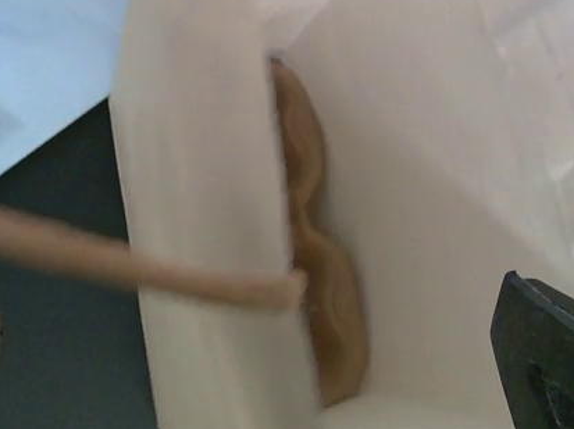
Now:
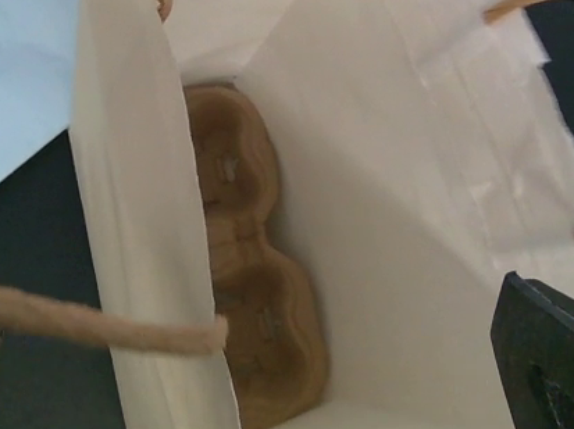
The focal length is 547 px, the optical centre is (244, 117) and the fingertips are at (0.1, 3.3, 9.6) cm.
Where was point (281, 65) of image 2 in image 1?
[336, 37]
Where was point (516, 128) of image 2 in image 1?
out of view
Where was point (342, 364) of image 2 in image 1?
[383, 354]
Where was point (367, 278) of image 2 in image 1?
[417, 265]
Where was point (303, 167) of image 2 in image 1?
[352, 148]
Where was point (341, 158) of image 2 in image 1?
[396, 137]
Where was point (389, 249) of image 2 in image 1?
[445, 234]
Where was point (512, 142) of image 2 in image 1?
out of view
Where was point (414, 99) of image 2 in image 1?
[488, 70]
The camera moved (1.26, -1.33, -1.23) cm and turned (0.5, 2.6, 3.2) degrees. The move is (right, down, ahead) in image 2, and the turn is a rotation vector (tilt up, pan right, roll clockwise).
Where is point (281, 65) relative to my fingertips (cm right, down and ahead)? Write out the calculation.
Same point in image 1: (336, 37)
Lens distortion: small
With the camera's turn undone = (336, 37) rotated by (-0.5, -2.6, -3.2) degrees = (306, 38)
Shift in y = 38 - 65 = -27 px
Pixels from centre = 38 - 117 = -79 px
Depth = (focal length * move down - pixels from centre * move ahead) / shift = (547 * (-1.33) - (-79) * (-1.23)) / (-27) = (-727.51 - 97.17) / (-27) = -824.68 / (-27) = 30.5 cm
Right of the camera = (x - centre x) * depth / focal length = (281 - 244) * 30.5 / 547 = 2.1 cm
Down from the camera = (y - centre y) * depth / focal length = (65 - 117) * 30.5 / 547 = -2.9 cm
Offset = (right, down, depth) - fingertips = (2.1, -2.9, 30.5) - (0.1, 3.3, 9.6) = (2.0, -6.2, 20.9) cm
Is that point where the fingertips would close? no
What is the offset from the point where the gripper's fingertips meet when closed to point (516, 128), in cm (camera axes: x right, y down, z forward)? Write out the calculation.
Same point in image 1: out of view, so can't triangulate
Estimated depth ≈ 17.8 cm
Right of the camera = (x - centre x) * depth / focal length = (516 - 244) * 17.8 / 547 = 8.9 cm
Down from the camera = (y - centre y) * depth / focal length = (128 - 117) * 17.8 / 547 = 0.4 cm
Offset = (right, down, depth) - fingertips = (8.9, 0.4, 17.8) - (0.1, 3.3, 9.6) = (8.8, -2.9, 8.2) cm
Is that point where the fingertips would close? no
